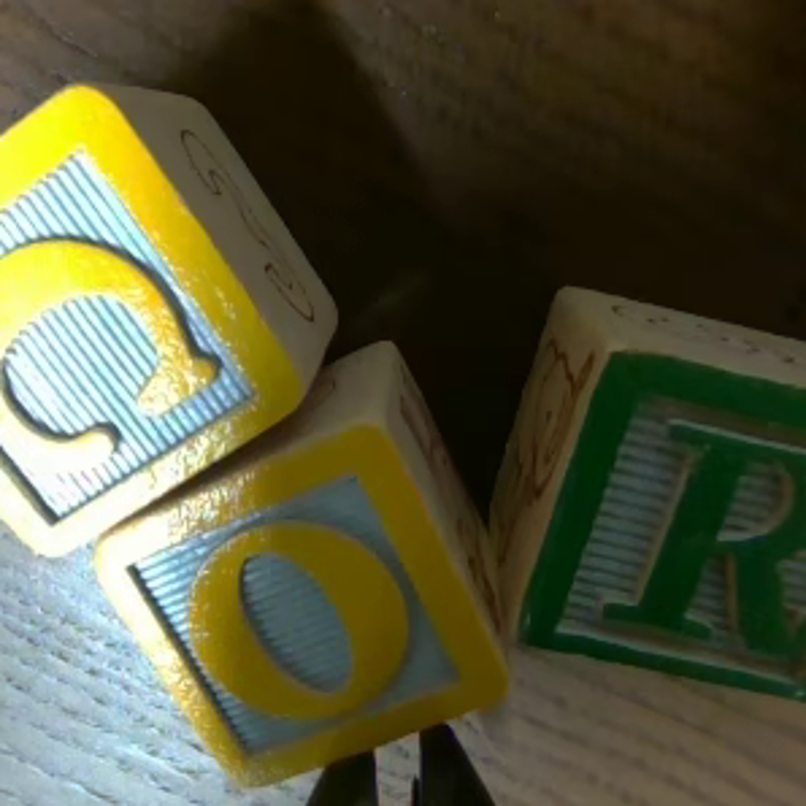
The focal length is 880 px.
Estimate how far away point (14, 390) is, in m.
0.07
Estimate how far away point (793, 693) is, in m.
0.08
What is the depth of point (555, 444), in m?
0.08
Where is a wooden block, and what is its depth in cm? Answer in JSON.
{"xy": [87, 309], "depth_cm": 7.0}
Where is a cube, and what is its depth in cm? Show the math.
Pixel: (298, 580)
Endpoints: (241, 452), (385, 740)
Size in the image = √((385 - 241)² + (740 - 452)²) = 322 px
Real size ≈ 3.0 cm
Distance = focal length × real size / size in the image = 880 × 3.0 / 322 = 8.2 cm
